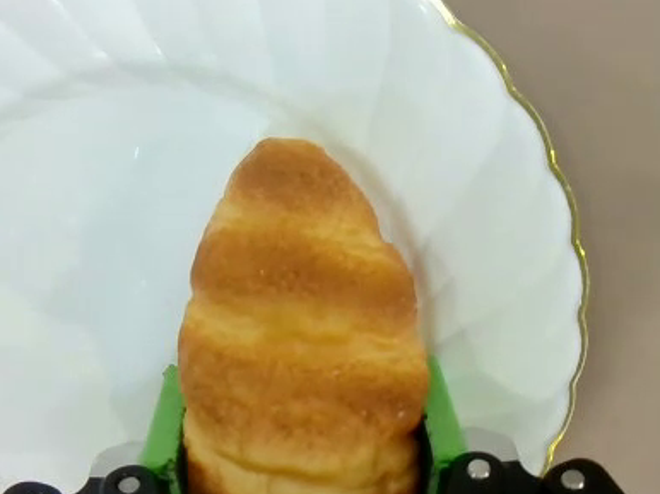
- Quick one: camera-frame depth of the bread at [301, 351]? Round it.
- 0.11 meters.
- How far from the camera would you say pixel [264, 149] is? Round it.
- 0.13 meters.
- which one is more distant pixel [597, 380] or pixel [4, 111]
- Pixel [597, 380].
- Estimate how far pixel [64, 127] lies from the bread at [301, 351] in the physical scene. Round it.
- 0.08 meters.
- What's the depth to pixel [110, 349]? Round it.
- 0.16 meters.
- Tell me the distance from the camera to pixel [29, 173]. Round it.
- 0.14 meters.
